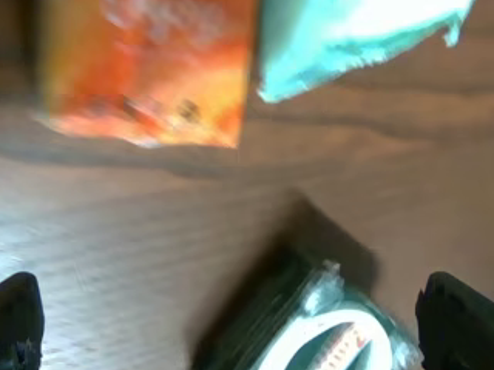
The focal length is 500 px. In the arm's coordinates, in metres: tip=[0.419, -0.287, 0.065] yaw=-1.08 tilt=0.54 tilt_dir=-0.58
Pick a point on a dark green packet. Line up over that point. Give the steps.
Dark green packet: at (303, 343)
Spot straight below the gripper: (120, 194)
Offset right in the image ≈ 0.055 m
Offset up in the image ≈ -0.054 m
Image right, in the arm's axes = (cos(yaw), sin(yaw)) = (cos(-1.08), sin(-1.08)) = (0.471, -0.882)
Image up, in the arm's axes = (-sin(yaw), cos(yaw)) = (0.882, 0.471)
Move = offset right × image right + offset up × image up = 0.055 × (0.471, -0.882) + (-0.054) × (0.882, 0.471) = (-0.022, -0.074) m
Target = tip + move = (0.419, -0.287) + (-0.022, -0.074) = (0.397, -0.361) m
Distance to move = √((-0.022)² + (-0.074)²) = 0.077 m
Already lined up (within 0.02 m)? 0.077 ≥ 0.02, so no
